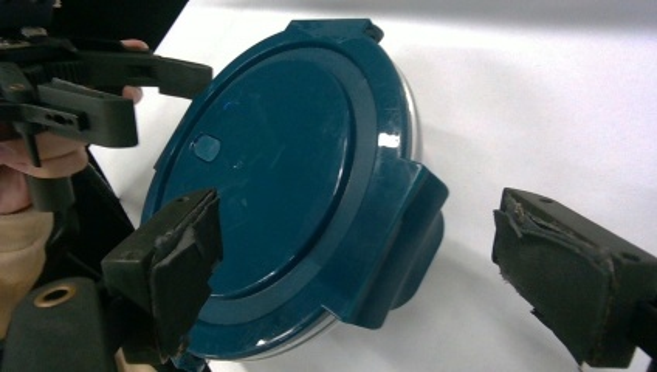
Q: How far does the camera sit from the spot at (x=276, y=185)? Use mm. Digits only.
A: 128
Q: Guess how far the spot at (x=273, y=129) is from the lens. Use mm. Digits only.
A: 141
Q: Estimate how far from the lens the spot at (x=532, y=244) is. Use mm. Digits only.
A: 76
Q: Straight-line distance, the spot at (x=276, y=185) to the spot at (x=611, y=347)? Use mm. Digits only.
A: 102
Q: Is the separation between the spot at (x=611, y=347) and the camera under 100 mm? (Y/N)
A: Y
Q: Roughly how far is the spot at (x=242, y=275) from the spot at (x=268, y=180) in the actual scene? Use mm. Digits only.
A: 37
